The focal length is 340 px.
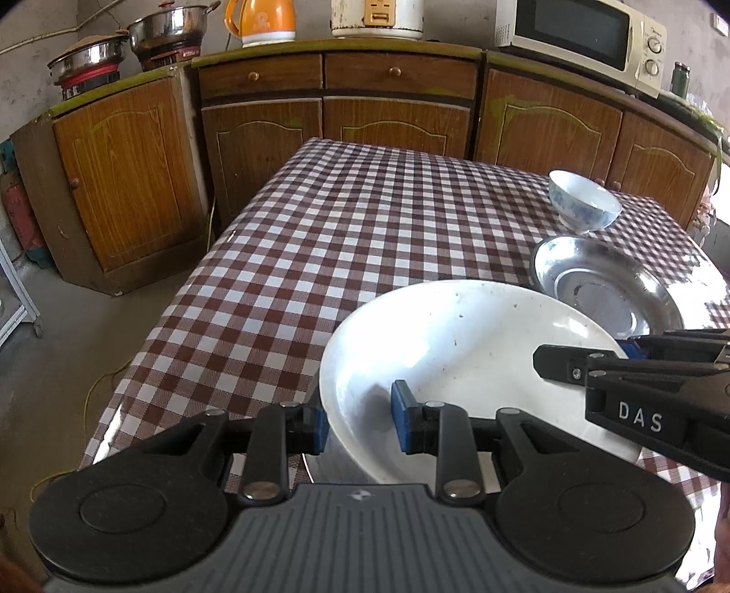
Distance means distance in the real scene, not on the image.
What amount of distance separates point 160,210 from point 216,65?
0.47 metres

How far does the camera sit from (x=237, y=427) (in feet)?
0.30

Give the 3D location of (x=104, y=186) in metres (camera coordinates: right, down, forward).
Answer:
(-0.751, -0.356, 0.725)

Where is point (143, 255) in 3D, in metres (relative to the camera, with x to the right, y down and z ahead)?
(-0.719, -0.178, 0.933)

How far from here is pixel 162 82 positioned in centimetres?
65.0

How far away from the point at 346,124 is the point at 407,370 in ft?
2.55

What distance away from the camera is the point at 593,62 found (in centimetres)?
53.9

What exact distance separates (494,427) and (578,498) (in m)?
0.04

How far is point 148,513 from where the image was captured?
47 millimetres

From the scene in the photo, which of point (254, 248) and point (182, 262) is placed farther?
point (182, 262)

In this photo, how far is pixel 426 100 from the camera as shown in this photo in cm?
69.5

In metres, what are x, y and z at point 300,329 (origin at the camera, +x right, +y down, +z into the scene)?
(-0.053, 0.017, 0.287)

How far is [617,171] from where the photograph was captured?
0.66 metres

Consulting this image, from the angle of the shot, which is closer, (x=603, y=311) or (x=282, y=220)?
(x=603, y=311)

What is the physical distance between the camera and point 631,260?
13.34 inches

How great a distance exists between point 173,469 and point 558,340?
0.18m

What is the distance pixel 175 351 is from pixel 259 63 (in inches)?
31.43

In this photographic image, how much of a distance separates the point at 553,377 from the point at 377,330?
3.82 inches

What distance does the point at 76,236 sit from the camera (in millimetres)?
787

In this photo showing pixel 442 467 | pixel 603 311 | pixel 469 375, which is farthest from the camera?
pixel 603 311

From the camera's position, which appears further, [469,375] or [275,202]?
[275,202]

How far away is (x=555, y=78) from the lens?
1.830 ft

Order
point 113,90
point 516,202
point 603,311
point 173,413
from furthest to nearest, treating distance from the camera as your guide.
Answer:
point 113,90 > point 516,202 > point 603,311 > point 173,413
